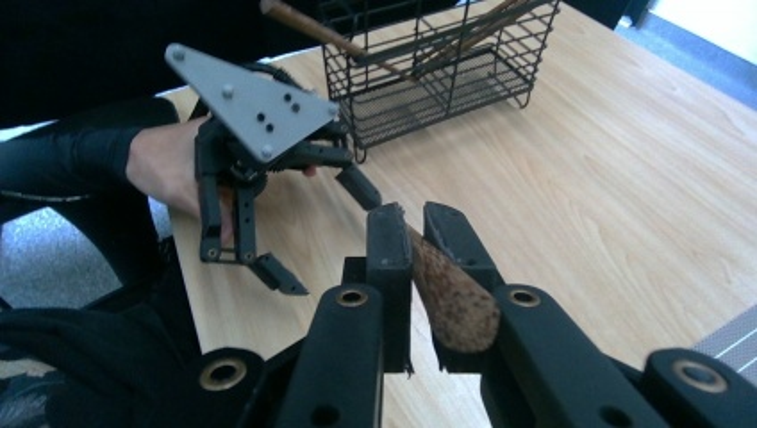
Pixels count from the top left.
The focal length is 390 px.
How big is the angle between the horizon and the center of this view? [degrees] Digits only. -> 53
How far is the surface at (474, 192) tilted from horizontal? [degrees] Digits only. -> 0
